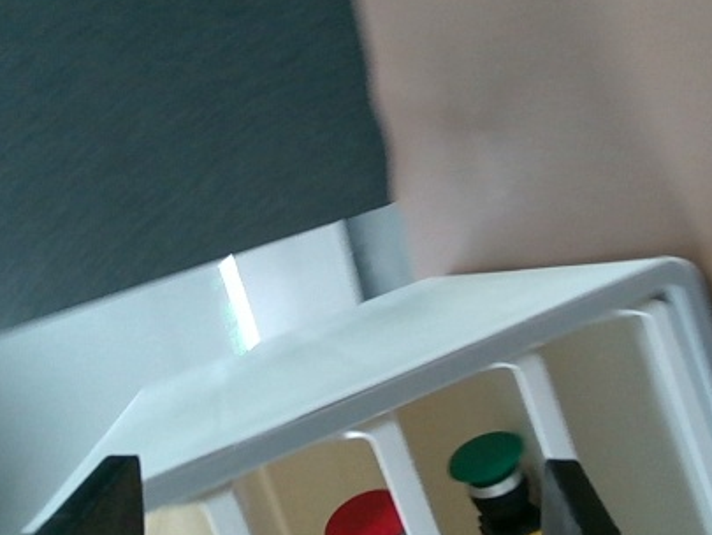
Query: Looking at this photo, what's the depth of the green button seen at x=486, y=465 (millimetres)? Leave out the unit.
Result: 327
Query: Looking at this photo, what's the depth of the red button seen at x=364, y=528 (millimetres)? Leave out the unit.
Result: 298
Query: Looking at this photo, what's the depth of point x=535, y=146 (millimetres)? Leave out the unit.
Result: 403
Query: Looking at this photo, what's the depth of point x=148, y=458 (millimetres)? Leave out the unit.
Result: 276
Query: Looking at this photo, what's the depth of point x=616, y=477 (millimetres)? Leave out the unit.
Result: 312
Query: Looking at this photo, what's the depth of point x=535, y=442 (millimetres)? Leave out the unit.
Result: 317
Query: Point x=410, y=502 is how far from the camera (millimetres)? Leave out the unit.
Result: 268
Query: Estimate the true distance between the green button seen at x=486, y=465 and the red button seen at x=364, y=528. Answer in millimetres. Leave out the unit.
Result: 68
